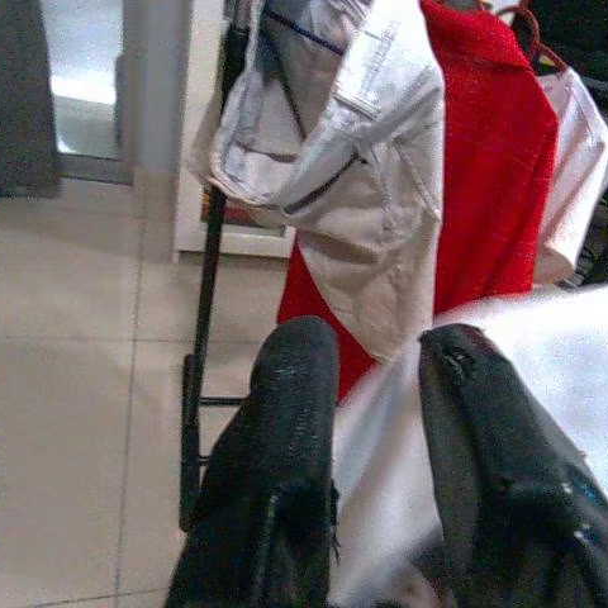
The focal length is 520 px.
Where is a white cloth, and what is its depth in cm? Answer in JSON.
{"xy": [348, 171], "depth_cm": 62.2}
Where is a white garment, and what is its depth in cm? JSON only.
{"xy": [585, 138], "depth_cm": 61.6}
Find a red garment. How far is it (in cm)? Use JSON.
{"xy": [500, 117], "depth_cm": 61.3}
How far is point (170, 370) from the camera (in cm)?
113.2
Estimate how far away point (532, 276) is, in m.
0.662
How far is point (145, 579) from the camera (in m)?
0.806
